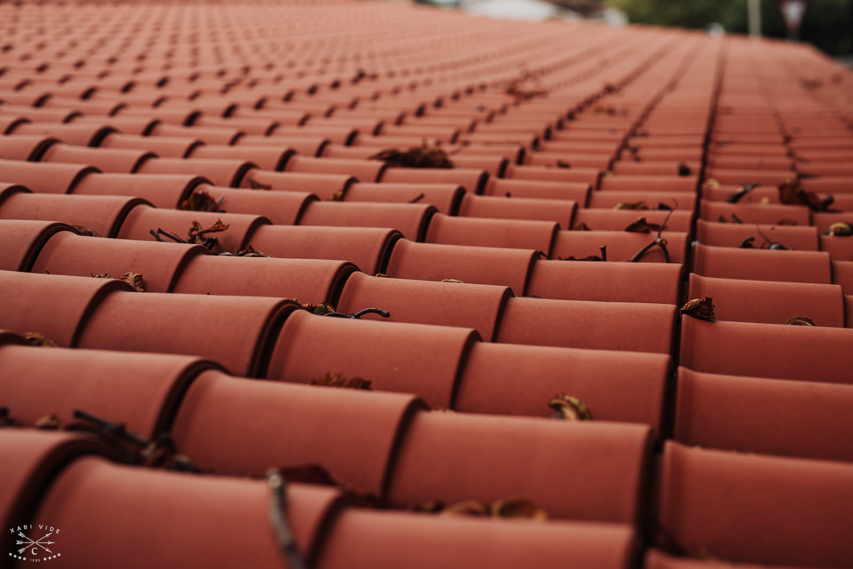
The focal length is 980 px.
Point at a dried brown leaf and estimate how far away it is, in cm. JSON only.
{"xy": [416, 157], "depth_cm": 227.9}
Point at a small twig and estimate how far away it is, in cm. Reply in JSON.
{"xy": [112, 428], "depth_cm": 104.9}
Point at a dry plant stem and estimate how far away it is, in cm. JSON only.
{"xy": [360, 314], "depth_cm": 136.6}
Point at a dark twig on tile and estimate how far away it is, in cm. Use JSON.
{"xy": [138, 445], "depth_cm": 105.5}
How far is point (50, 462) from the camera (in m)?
0.941
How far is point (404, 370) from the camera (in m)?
1.225
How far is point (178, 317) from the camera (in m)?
1.310
